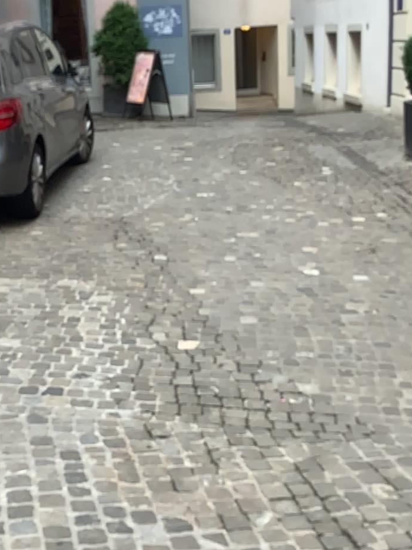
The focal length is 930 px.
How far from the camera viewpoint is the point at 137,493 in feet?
10.9

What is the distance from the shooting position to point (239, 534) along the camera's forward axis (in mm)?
3094

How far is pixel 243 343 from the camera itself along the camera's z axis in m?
4.88

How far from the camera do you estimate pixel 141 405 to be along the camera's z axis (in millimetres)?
4072

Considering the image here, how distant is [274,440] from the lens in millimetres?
3829

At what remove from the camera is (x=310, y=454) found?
12.2 ft
